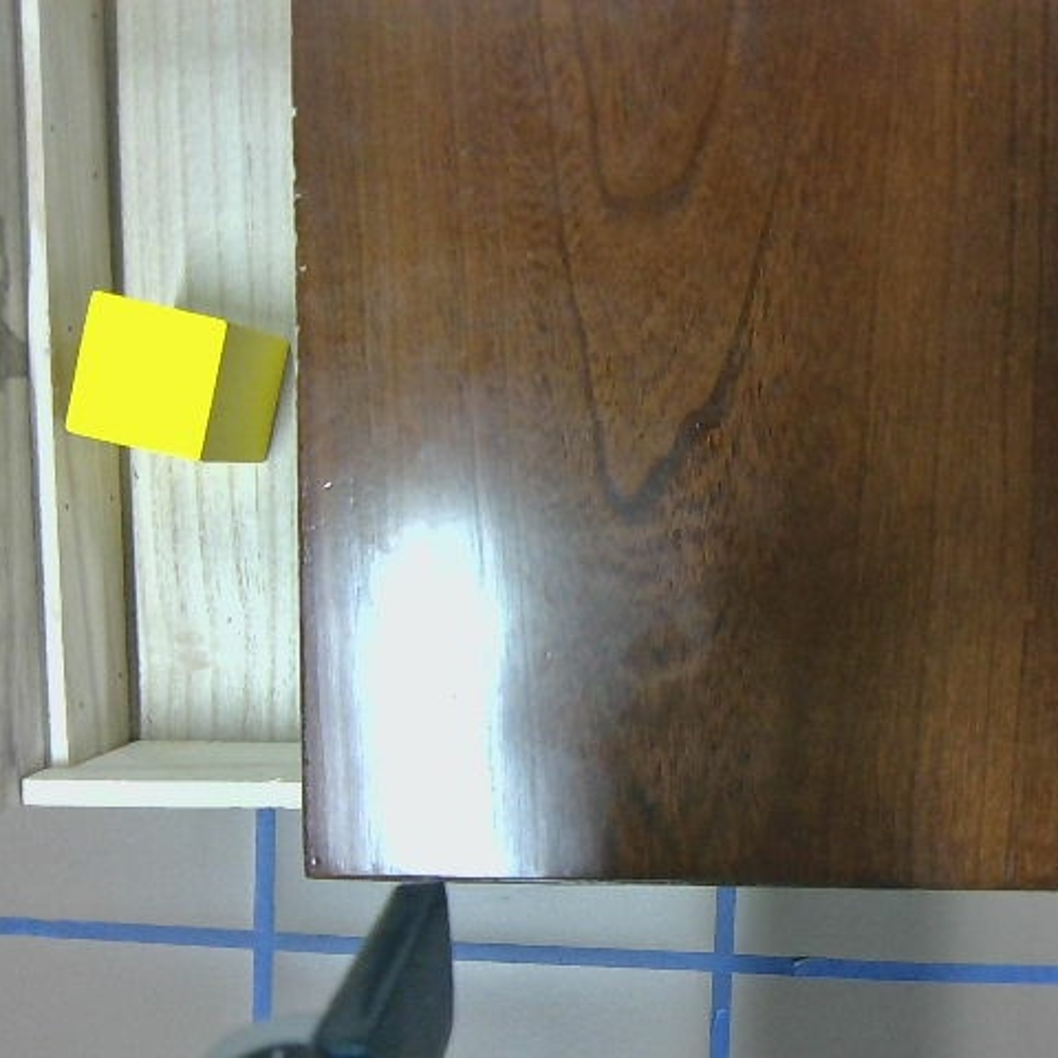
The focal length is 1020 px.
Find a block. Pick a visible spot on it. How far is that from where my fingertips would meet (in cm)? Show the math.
Where the fingertips would meet: pixel (753, 899), depth ≈ 16.0 cm
Block: pixel (170, 380), depth ≈ 34.7 cm
Ahead = object depth - fingertip depth = 34.7 - 16.0 = 18.7 cm
Right of the fingertips ≈ -18.3 cm
Down from the fingertips ≈ -10.9 cm
Straight-line distance = √(ahead² + right² + down²) = √(18.7² + (-18.3)² + (-10.9)²) = 28.3 cm
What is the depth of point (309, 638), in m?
0.31
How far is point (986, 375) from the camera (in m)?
0.30
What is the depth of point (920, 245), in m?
0.30
